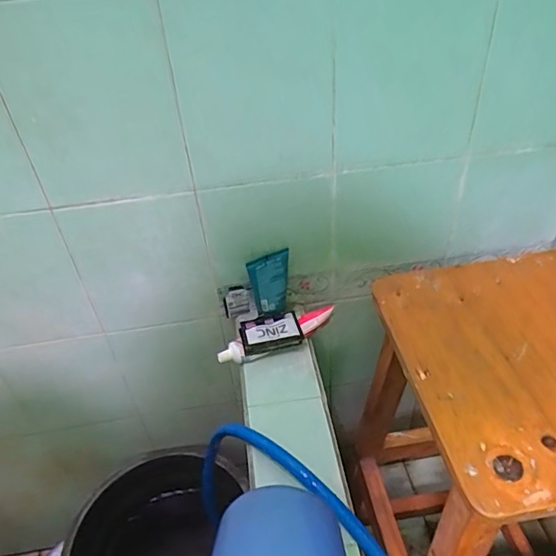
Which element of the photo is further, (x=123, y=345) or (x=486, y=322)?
(x=123, y=345)

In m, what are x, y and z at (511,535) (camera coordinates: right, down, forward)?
(0.475, 0.524, 0.954)

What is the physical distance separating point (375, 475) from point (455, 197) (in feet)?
1.526

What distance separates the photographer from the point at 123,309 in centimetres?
80.1

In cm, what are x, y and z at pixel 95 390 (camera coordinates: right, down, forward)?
(-35.6, 22.0, 91.7)

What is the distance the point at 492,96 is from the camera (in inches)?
25.67

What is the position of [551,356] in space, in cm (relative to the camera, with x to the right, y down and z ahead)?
(27.7, 8.0, 47.5)

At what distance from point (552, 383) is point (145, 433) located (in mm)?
832

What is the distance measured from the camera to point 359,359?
3.168 feet

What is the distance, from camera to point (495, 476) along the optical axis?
1.264ft

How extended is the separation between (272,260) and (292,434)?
255 millimetres

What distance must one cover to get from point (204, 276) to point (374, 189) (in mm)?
303

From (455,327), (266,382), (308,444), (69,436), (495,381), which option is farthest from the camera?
(69,436)

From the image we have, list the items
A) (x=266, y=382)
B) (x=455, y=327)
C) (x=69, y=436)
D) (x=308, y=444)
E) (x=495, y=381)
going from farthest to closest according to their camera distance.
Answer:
(x=69, y=436) → (x=266, y=382) → (x=308, y=444) → (x=455, y=327) → (x=495, y=381)

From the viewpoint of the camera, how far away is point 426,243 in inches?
31.25

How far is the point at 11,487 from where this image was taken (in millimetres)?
1098

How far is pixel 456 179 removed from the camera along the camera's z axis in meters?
0.723

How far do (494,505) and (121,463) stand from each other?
3.001ft

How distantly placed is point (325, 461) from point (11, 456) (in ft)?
2.568

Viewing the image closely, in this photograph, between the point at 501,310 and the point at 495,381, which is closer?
the point at 495,381

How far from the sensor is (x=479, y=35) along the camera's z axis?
1.971ft

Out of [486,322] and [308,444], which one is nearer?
[486,322]

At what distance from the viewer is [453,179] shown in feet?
2.366
